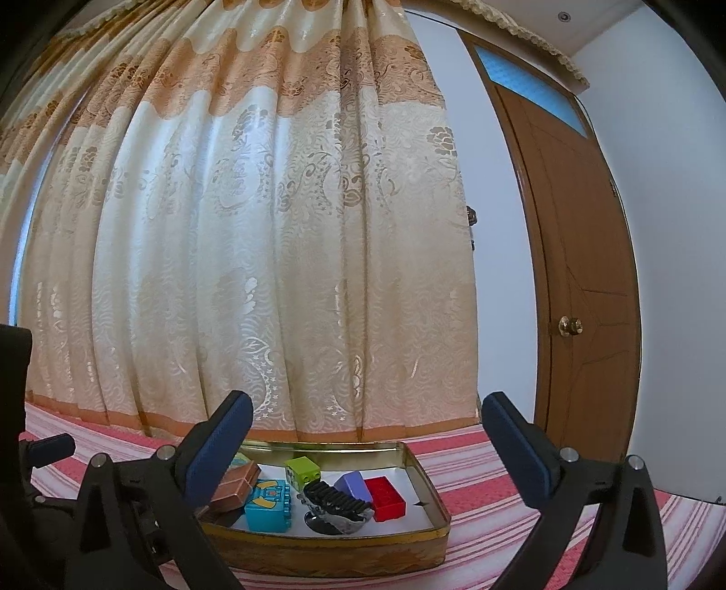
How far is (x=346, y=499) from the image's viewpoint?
8.52 inches

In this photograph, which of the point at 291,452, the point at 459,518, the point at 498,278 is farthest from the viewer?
the point at 498,278

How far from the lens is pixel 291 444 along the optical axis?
346mm

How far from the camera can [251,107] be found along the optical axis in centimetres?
41.0

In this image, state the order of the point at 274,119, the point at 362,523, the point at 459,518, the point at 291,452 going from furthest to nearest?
the point at 274,119 → the point at 291,452 → the point at 459,518 → the point at 362,523

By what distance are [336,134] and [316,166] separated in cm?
8.0

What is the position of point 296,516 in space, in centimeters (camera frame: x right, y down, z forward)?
(-7.4, 21.5, 23.0)

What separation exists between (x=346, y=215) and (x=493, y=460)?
1.566 feet

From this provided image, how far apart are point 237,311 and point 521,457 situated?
1.429 feet

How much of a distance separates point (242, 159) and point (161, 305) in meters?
0.291

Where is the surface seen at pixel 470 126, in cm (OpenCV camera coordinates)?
(31.8, -56.7, 66.9)

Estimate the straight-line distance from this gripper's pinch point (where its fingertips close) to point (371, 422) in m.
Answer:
0.372

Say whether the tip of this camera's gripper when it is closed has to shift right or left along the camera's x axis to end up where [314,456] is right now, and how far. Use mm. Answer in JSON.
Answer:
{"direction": "left", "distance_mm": 74}

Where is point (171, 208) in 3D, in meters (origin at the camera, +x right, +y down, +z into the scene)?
(-0.343, -0.183, 0.377)

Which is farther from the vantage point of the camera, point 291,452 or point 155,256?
point 155,256

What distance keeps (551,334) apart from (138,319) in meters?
0.995

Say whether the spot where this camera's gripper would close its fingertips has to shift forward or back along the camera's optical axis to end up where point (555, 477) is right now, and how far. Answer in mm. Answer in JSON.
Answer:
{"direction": "back", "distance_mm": 75}

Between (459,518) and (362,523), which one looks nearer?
(362,523)

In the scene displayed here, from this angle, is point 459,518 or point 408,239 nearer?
point 459,518

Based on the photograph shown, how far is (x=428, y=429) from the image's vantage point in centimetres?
50.0

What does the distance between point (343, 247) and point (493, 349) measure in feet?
1.407

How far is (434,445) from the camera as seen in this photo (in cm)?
44.2

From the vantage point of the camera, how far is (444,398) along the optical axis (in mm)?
505

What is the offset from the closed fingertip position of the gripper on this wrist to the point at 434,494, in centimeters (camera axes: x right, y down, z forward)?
(6.3, 13.7, 9.1)

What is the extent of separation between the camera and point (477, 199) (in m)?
0.642

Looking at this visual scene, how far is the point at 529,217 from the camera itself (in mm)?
681

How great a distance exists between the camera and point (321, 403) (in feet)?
1.485
